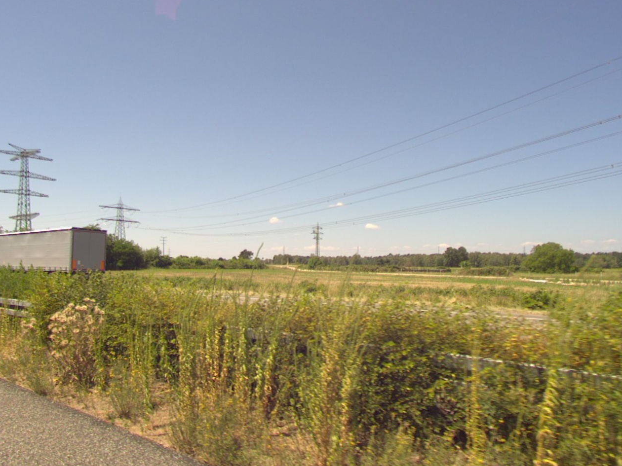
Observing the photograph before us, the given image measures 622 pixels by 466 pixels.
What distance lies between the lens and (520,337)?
3645 millimetres

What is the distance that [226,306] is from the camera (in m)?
6.01

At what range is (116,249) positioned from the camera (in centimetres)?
3203

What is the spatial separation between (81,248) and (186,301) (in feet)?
93.6

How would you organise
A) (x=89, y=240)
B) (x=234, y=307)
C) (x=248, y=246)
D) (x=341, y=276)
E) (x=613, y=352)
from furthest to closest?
(x=89, y=240) > (x=234, y=307) > (x=248, y=246) > (x=341, y=276) > (x=613, y=352)

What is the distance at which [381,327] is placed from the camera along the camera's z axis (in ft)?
41.7

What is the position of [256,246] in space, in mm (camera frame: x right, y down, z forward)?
(-481, 112, 4276)

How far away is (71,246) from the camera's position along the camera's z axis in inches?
1242

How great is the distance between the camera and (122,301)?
6523 millimetres

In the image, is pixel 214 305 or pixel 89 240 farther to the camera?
pixel 89 240

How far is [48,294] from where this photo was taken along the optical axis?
22.8 feet

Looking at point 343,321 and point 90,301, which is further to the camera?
point 343,321

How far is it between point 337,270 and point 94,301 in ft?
14.8

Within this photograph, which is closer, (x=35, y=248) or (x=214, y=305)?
(x=214, y=305)

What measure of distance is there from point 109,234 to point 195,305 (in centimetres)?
2810

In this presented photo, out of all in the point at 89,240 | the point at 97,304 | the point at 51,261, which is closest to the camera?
the point at 97,304

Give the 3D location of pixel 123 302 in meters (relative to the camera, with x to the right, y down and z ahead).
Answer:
(-2.52, 0.90, 6.41)

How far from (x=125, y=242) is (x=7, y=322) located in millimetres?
24137

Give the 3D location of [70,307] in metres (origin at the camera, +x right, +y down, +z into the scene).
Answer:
(-3.57, 1.08, 7.02)

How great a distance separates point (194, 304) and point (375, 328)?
23.8ft

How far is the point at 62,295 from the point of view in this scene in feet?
24.4

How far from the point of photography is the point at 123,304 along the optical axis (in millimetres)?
6537

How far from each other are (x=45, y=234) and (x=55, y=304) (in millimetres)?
30830
